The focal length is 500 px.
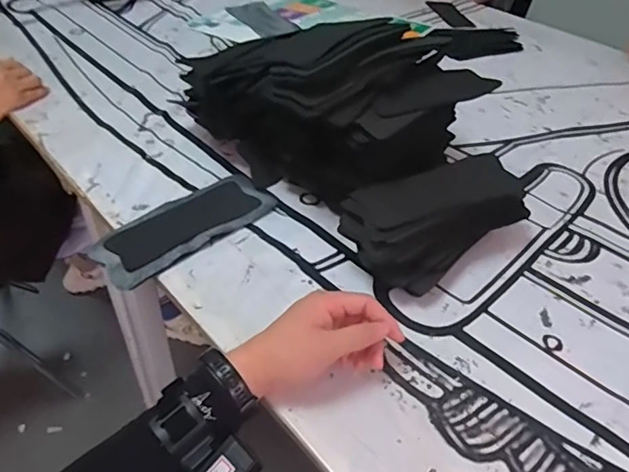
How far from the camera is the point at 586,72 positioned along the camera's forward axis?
1.13 m

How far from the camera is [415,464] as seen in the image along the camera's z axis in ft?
1.40

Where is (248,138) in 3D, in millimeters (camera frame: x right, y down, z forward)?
(-92, -135, 693)

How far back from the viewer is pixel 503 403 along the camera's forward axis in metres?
0.48

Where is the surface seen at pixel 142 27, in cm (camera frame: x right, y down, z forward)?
(-40.5, -49.2, 117.7)

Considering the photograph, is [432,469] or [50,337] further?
[50,337]

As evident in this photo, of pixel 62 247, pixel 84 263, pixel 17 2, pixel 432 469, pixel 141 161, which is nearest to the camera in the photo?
pixel 432 469

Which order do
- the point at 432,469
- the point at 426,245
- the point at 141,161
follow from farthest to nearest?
the point at 141,161
the point at 426,245
the point at 432,469

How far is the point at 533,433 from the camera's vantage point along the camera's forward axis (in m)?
0.46

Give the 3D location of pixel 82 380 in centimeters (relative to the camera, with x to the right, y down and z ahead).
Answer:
(-63.6, 39.7, 136.7)

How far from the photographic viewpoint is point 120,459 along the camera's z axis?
15.92 inches

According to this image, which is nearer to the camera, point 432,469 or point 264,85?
point 432,469

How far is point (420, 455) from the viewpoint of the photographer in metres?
0.43

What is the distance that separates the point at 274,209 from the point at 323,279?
133 millimetres

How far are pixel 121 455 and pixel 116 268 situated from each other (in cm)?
23.2

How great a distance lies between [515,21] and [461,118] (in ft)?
2.34

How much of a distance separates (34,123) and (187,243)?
426 mm

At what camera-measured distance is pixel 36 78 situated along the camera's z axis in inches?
34.96

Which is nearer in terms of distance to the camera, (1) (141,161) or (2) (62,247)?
(1) (141,161)

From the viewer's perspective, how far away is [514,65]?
111.6 cm

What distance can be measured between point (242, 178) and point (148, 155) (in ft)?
0.53

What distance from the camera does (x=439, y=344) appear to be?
1.702 feet

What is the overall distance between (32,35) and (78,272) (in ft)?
2.40
